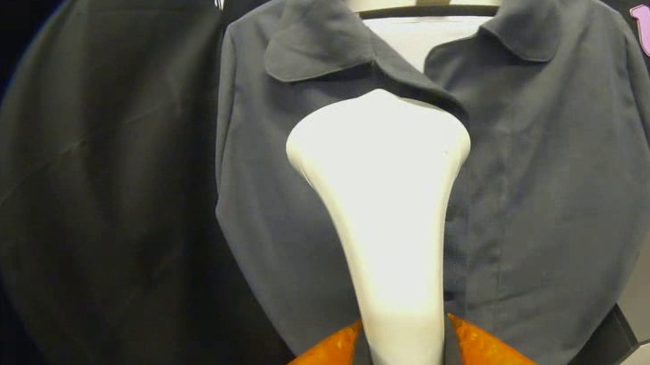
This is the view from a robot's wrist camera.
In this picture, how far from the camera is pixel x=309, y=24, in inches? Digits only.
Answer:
9.3
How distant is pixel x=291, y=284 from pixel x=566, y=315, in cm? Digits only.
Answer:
33.2
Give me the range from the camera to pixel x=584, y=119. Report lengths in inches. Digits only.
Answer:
7.0
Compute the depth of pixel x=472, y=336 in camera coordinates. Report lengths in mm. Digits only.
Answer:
96
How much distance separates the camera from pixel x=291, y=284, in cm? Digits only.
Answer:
31.2
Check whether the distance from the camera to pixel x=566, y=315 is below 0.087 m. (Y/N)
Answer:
N.
